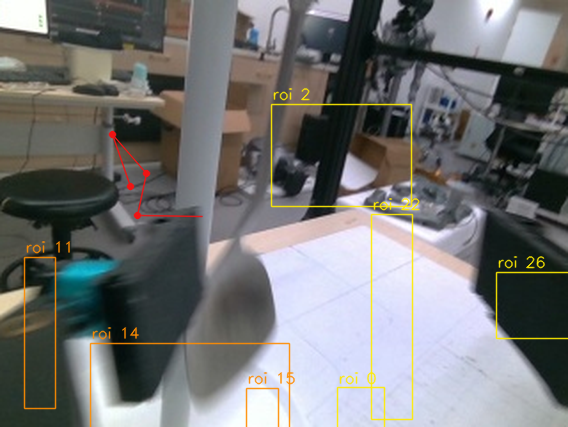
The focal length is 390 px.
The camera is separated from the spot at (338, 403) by 0.35 metres.
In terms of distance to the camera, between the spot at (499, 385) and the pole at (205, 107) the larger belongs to the spot at (499, 385).
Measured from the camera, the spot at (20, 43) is 2.09 metres away.
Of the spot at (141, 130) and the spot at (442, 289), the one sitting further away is the spot at (141, 130).
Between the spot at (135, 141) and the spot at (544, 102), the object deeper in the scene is the spot at (544, 102).
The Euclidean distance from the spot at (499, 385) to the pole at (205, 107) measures 0.42 metres.
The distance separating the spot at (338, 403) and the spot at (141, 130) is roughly 2.64 metres.
